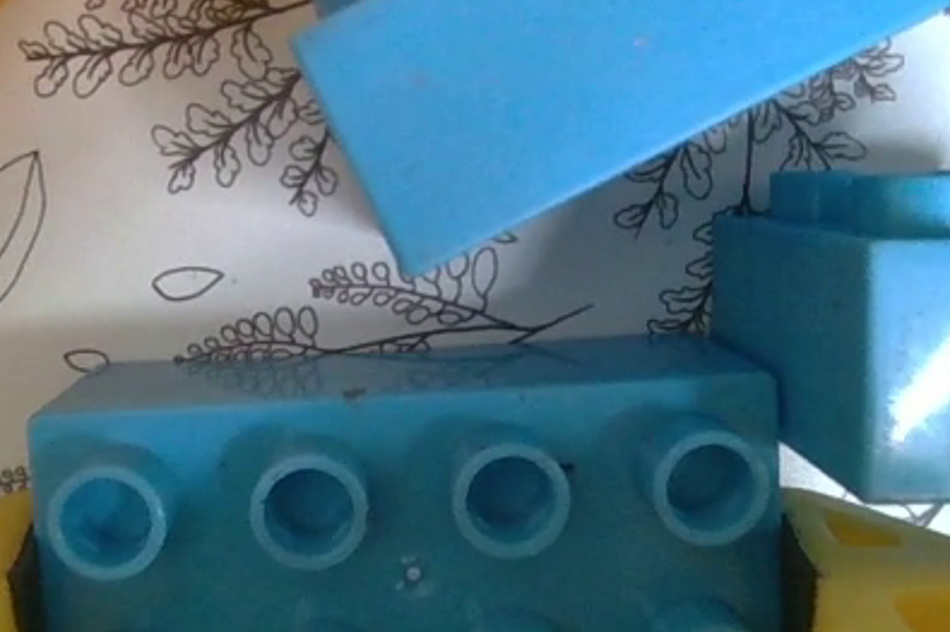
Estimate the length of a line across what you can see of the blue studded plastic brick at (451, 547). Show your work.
True size ≈ 6.2 cm
Edge pixels: (42, 572), (776, 528)
Size in pixels = sqrt((776 - 42)^2 + (572 - 528)^2) = 735 px
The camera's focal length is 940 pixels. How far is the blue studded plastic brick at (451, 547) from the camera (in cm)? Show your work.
Depth = focal length * true size / size in pixels = 940 * 6.2 / 735 = 7.9 cm
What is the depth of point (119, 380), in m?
0.089
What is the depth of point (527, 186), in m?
0.065
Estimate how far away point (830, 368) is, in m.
0.071
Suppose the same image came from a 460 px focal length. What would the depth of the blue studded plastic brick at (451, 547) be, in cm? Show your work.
Depth = focal length * true size / size in pixels = 460 * 6.2 / 735 = 3.9 cm
